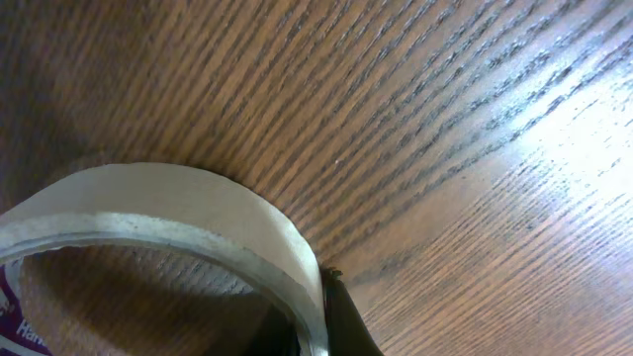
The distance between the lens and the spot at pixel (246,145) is 7.9 centimetres.
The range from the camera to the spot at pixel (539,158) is 7.9 centimetres.
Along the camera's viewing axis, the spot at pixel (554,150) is 7.8 centimetres out.
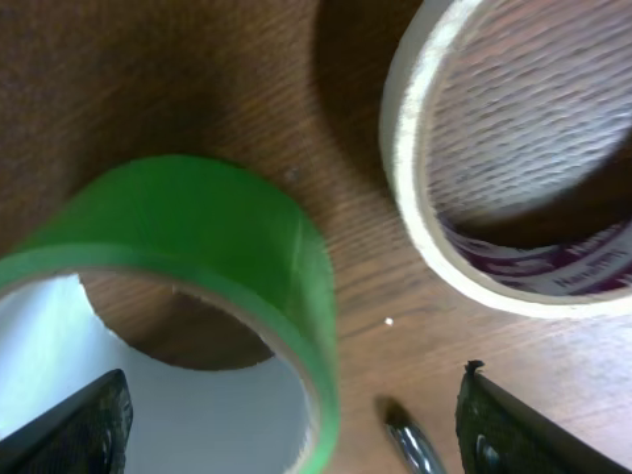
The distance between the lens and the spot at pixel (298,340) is 8.2 centimetres.
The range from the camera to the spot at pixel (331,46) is 10.3 centimetres.
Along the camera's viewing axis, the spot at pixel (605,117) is 11.0 centimetres out.
